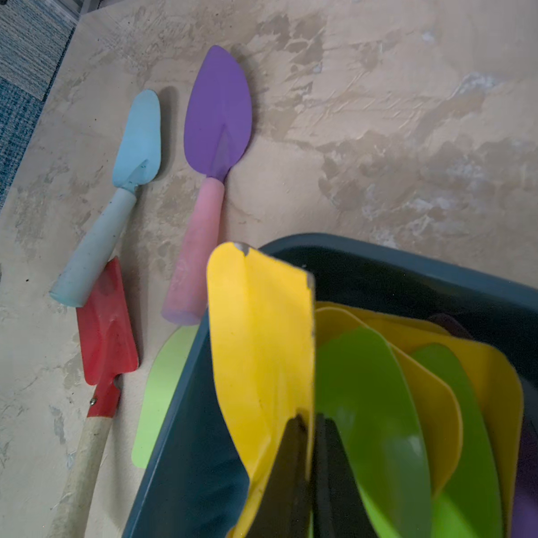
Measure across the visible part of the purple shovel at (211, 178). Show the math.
Physical size ≈ 20.9 cm
Opposite edges: (194, 324), (227, 51)
Size in the image = √((227 − 194)² + (324 − 51)²) = 275 px
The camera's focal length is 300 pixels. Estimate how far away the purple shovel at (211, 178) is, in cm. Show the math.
Depth = focal length × physical size / size in the image = 300 × 20.9 / 275 = 22.8 cm
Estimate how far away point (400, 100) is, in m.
0.190
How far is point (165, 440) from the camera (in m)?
0.127
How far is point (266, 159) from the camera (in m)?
0.229
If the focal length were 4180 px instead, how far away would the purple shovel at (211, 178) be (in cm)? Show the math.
Depth = focal length × physical size / size in the image = 4180 × 20.9 / 275 = 317.7 cm
